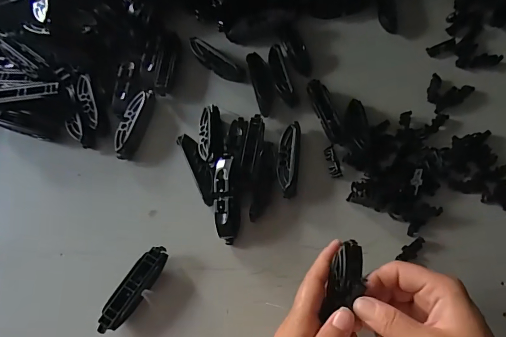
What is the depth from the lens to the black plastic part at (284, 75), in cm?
40.0
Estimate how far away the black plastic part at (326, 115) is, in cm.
38.3
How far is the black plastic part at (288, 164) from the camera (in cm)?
36.7
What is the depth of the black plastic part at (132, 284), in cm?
32.7
